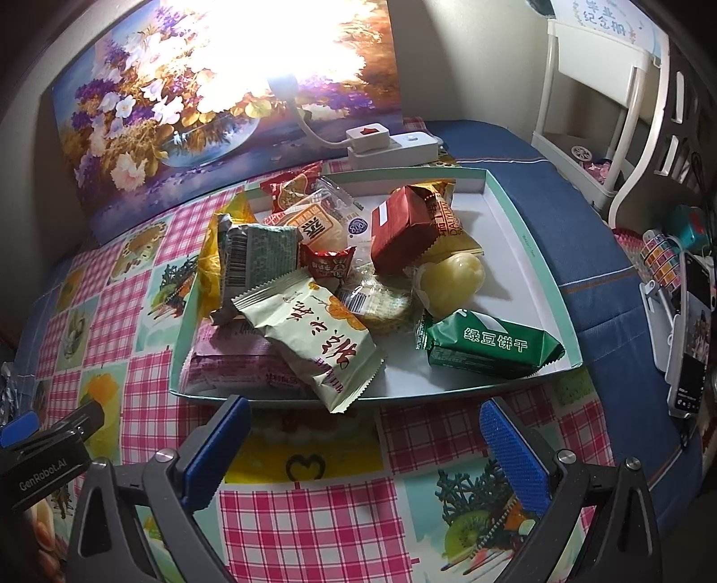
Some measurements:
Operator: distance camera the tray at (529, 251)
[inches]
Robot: 8.1
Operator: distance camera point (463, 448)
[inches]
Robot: 6.1
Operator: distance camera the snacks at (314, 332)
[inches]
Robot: 6.2
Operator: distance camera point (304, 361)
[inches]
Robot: 5.8
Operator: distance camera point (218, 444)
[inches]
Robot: 3.0
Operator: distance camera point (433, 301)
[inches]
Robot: 7.1
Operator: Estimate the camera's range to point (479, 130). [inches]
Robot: 15.3
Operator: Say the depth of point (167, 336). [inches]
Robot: 8.8
